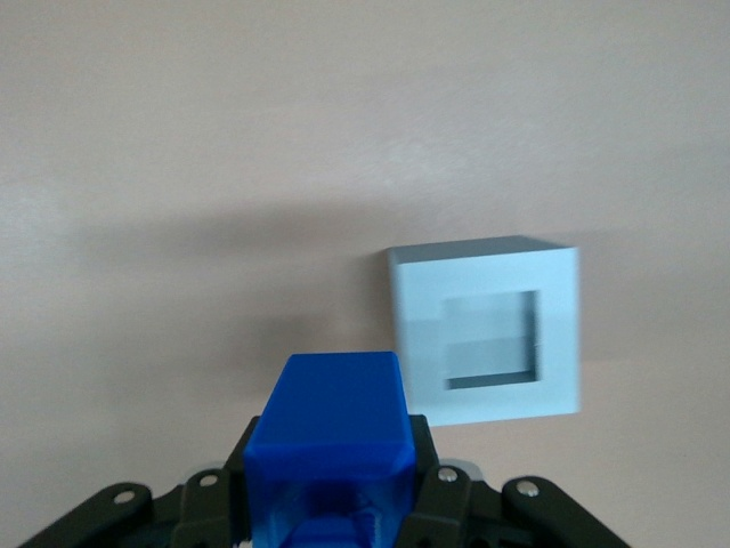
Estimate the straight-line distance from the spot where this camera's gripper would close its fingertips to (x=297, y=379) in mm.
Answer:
23

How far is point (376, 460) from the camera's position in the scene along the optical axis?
0.368ft

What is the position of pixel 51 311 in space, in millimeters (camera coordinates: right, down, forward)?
(-221, 25, 302)

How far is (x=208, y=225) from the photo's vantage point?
0.294 meters

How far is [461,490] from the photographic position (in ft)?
0.324

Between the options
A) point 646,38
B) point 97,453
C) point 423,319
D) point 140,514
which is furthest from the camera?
point 97,453

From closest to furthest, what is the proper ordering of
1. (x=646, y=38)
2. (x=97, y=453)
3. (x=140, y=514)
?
(x=140, y=514)
(x=646, y=38)
(x=97, y=453)

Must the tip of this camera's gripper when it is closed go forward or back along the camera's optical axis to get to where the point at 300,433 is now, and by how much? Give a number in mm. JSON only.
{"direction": "back", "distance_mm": 35}

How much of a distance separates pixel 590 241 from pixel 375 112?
0.170 meters

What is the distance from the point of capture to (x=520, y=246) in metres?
0.246

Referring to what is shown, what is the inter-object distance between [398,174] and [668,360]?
0.778ft

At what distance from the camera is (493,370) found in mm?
241

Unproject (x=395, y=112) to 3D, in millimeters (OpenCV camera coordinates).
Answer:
(16, -105, 284)

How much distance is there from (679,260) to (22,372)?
0.469m

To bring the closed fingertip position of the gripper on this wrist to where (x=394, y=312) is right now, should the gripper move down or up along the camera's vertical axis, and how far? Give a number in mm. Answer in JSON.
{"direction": "up", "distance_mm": 27}

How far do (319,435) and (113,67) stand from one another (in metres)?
0.279

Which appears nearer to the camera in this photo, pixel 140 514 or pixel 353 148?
pixel 140 514

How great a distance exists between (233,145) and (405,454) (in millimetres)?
238

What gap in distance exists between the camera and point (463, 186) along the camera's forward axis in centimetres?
29.3

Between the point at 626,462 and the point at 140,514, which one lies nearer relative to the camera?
the point at 140,514

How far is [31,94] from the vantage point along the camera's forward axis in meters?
0.278

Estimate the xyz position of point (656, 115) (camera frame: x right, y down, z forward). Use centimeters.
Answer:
(18.9, -10.5, 28.7)

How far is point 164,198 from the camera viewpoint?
0.291 m

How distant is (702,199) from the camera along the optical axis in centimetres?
29.7

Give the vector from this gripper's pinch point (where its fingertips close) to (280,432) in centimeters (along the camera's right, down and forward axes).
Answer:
(-1.5, -1.0, -3.4)

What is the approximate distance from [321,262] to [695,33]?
0.927ft

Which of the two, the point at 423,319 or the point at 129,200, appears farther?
the point at 129,200
